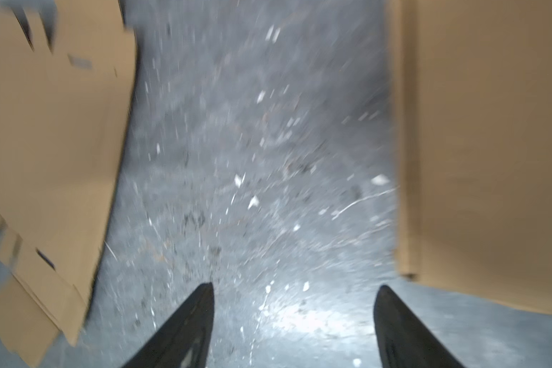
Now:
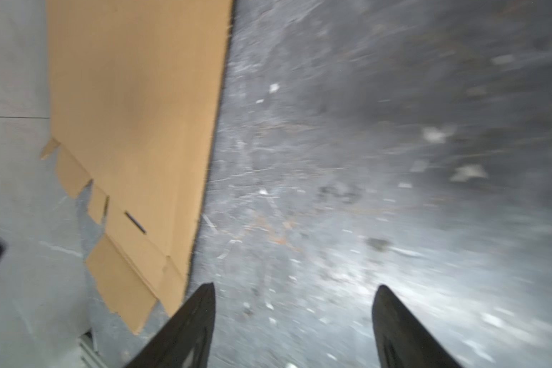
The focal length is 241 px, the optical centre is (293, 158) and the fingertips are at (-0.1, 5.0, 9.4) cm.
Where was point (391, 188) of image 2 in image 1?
[220, 214]
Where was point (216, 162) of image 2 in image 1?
[118, 201]
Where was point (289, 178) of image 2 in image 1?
[166, 210]
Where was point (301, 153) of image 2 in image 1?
[173, 193]
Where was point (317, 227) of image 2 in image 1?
[183, 245]
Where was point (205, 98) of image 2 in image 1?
[112, 153]
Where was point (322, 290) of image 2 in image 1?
[186, 291]
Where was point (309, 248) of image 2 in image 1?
[178, 261]
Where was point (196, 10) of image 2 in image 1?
[109, 92]
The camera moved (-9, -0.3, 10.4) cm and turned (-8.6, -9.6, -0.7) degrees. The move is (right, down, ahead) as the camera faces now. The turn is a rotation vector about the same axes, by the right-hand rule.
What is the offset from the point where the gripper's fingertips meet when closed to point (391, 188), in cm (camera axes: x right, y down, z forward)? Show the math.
Same point in image 1: (220, 214)
Lens distortion: small
With the camera's turn undone = (220, 214) rotated by (8.6, 9.6, 0.7) degrees = (263, 175)
Shift in x = 263 − 391 = -128 px
Pixels from centre = 263 − 293 = -30 px
Depth = (focal length × move right − pixels from centre × move ahead) ÷ shift = (241 × (-9) − (-30) × 10.4) ÷ (-128) = (-2169 − (-312)) ÷ (-128) = -1857 ÷ (-128) = 14.5 cm
Right of the camera = (x − centre x) × depth ÷ focal length = (391 − 293) × 14.5 ÷ 241 = 5.9 cm
Down from the camera = (y − centre y) × depth ÷ focal length = (188 − 158) × 14.5 ÷ 241 = 1.8 cm
From the fingertips = (right, down, depth) − fingertips = (5.9, 1.8, 14.5) − (-0.1, 5.0, 9.4) = (6.0, -3.2, 5.1) cm
Between the fingers? no
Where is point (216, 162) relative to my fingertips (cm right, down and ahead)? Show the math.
Same point in image 1: (118, 201)
Lens distortion: small
With the camera's turn undone = (118, 201) rotated by (8.6, 9.6, 0.7) degrees = (175, 160)
Shift in x = 175 − 216 = -41 px
Pixels from centre = 175 − 293 = -118 px
Depth = (focal length × move right − pixels from centre × move ahead) ÷ shift = (241 × (-9) − (-118) × 10.4) ÷ (-41) = (-2169 − (-1227.2)) ÷ (-41) = -941.8 ÷ (-41) = 23.0 cm
Right of the camera = (x − centre x) × depth ÷ focal length = (216 − 293) × 23.0 ÷ 241 = -7.3 cm
Down from the camera = (y − centre y) × depth ÷ focal length = (162 − 158) × 23.0 ÷ 241 = 0.4 cm
From the fingertips = (right, down, depth) − fingertips = (-7.3, 0.4, 23.0) − (-0.1, 5.0, 9.4) = (-7.2, -4.6, 13.6) cm
Between the fingers? no
